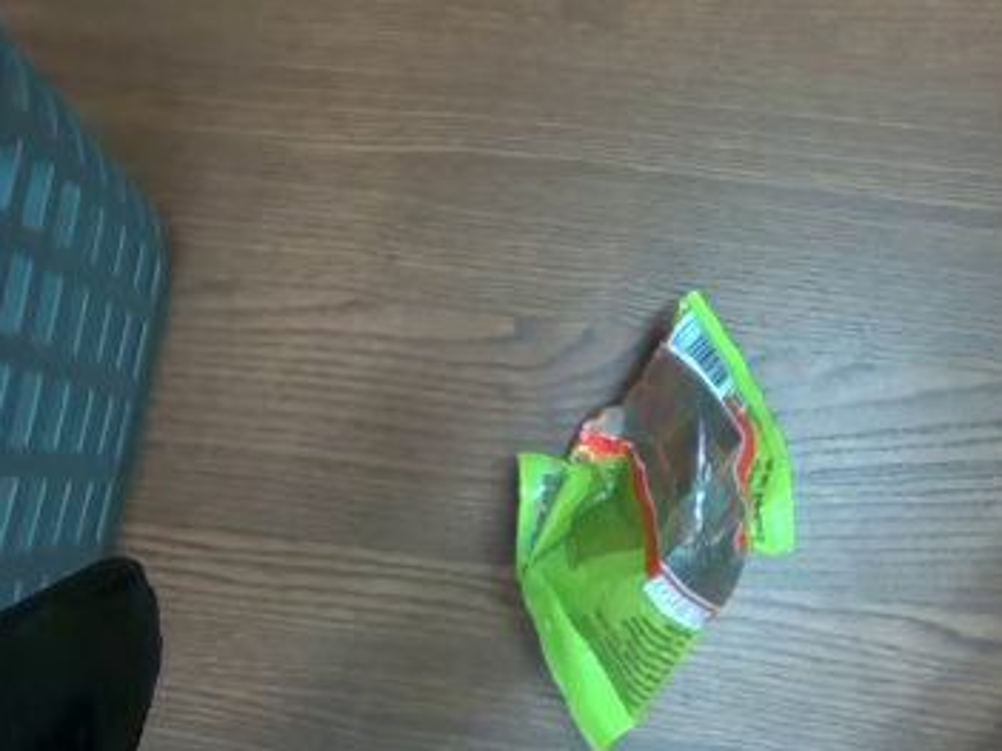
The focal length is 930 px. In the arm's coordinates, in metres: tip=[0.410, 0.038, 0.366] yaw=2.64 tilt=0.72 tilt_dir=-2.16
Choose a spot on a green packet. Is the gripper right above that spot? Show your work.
Green packet: at (649, 509)
Spot straight below the gripper: (573, 553)
Offset right in the image ≈ 0.032 m
Offset up in the image ≈ 0.019 m
Image right, in the arm's axes = (cos(yaw), sin(yaw)) = (cos(2.64), sin(2.64)) = (-0.877, 0.481)
Image up, in the arm's axes = (-sin(yaw), cos(yaw)) = (-0.481, -0.877)
Move = offset right * image right + offset up * image up = 0.032 * (-0.877, 0.481) + 0.019 * (-0.481, -0.877) = (-0.037, -0.001) m
New position = tip + move = (0.410, 0.038) + (-0.037, -0.001) = (0.373, 0.037) m
Distance to move = sqrt((-0.037)^2 + (-0.001)^2) = 0.037 m
Lined up (within 0.02 m)? 0.037 >= 0.02, so no
